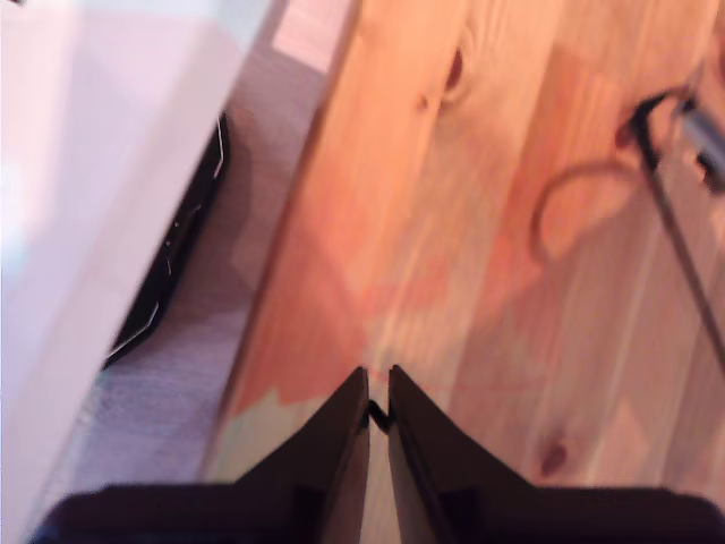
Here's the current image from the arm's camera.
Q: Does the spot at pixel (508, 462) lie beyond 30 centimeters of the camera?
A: no
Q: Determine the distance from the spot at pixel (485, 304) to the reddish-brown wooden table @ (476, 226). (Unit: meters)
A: 0.034 meters
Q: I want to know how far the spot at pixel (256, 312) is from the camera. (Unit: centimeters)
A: 18.7 centimeters
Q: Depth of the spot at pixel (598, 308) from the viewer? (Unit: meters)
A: 0.249 meters
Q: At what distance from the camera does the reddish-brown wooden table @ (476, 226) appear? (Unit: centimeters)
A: 21.9 centimeters
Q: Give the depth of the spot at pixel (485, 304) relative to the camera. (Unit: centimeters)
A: 22.3 centimeters
